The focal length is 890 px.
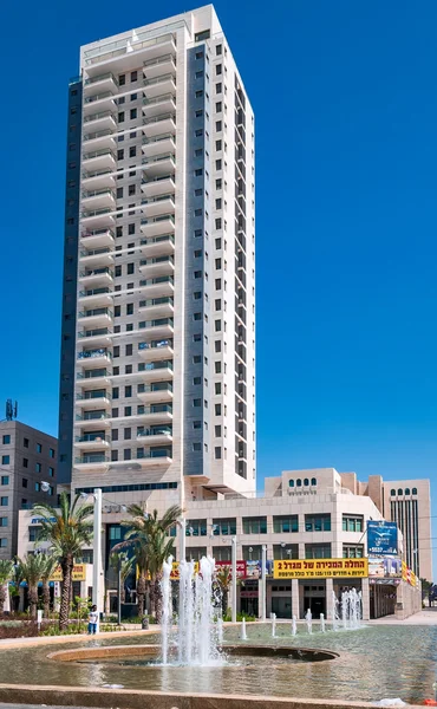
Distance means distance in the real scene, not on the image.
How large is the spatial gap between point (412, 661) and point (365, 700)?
13610 millimetres

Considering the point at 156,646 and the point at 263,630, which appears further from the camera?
the point at 263,630

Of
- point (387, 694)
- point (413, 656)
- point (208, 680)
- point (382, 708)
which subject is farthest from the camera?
point (413, 656)

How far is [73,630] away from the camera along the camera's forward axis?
48.8 metres

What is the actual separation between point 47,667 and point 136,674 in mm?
2725

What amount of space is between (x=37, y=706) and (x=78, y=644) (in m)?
21.7

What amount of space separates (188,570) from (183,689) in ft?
66.4

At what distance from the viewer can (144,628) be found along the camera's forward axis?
55.4 m

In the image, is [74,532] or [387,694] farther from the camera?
[74,532]

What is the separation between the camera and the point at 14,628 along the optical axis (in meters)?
47.0

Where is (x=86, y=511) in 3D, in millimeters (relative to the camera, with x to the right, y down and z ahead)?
(-8596, 10215, 58219)

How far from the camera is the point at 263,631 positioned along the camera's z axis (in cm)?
5816

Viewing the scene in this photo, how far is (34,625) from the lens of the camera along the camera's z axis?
50.0m

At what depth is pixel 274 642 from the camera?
1720 inches

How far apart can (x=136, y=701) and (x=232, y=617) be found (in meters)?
59.7

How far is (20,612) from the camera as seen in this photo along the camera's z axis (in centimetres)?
7144

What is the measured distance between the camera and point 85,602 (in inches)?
3142

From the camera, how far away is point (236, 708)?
52.3 feet

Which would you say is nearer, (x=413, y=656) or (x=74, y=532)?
(x=413, y=656)

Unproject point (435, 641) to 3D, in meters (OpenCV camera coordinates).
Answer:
(11.05, 14.60, 45.47)

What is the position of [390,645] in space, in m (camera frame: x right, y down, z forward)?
(7.77, 13.16, 40.31)

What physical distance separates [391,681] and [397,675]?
1.78m

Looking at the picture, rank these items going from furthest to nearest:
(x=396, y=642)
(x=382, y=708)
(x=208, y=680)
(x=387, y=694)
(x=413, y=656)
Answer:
(x=396, y=642) > (x=413, y=656) > (x=208, y=680) > (x=387, y=694) > (x=382, y=708)
